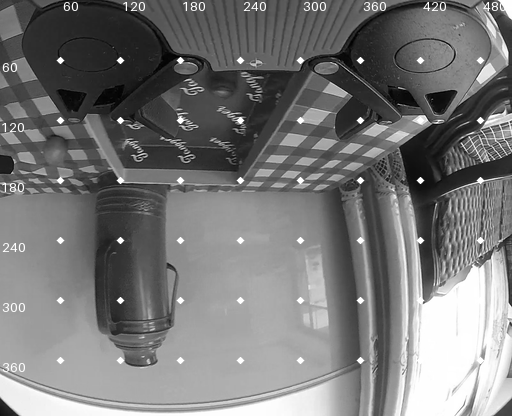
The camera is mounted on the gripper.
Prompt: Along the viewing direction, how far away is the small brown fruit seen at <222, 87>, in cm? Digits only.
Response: 19.4

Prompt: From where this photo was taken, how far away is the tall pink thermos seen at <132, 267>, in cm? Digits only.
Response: 33.5

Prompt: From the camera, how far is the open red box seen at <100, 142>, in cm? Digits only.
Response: 19.0

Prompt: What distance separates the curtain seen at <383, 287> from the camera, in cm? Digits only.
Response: 51.9

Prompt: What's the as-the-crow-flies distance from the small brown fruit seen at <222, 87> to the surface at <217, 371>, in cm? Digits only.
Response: 57.2

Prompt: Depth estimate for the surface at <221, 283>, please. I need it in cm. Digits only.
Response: 51.3

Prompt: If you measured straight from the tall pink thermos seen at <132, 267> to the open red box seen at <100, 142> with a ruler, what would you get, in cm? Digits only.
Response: 22.8

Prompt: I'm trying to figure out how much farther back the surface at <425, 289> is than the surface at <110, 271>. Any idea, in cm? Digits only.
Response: 23.9

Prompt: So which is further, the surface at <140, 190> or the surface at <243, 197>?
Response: surface at <243, 197>

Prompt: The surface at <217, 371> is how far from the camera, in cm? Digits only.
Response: 44.4

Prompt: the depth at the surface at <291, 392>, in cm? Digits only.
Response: 46.7

